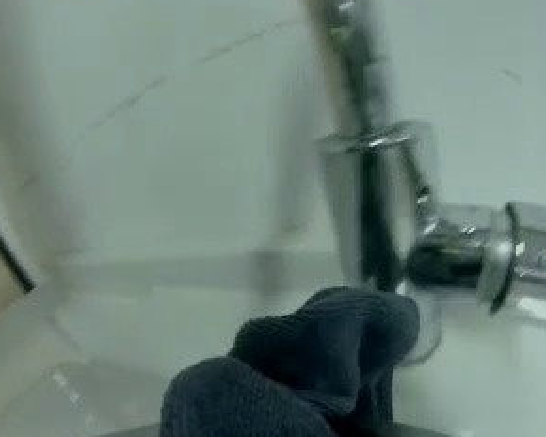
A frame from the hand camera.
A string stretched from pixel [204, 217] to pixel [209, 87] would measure 0.103 m.
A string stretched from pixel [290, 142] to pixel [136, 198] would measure 0.175 m.
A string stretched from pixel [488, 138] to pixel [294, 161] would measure 0.115 m.
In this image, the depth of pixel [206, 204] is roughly 0.234 m.
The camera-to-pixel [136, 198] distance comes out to 0.273 m.
